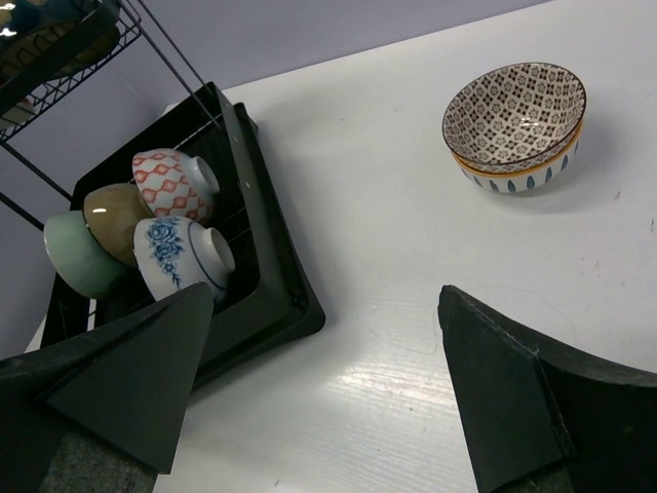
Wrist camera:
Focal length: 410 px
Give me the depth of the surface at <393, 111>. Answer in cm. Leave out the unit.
52.4
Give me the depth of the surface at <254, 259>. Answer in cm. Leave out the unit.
46.8
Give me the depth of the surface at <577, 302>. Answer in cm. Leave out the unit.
31.3
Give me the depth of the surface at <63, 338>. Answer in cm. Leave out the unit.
46.7
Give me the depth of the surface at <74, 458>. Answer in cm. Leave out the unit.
7.5
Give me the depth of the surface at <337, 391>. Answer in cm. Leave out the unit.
37.1
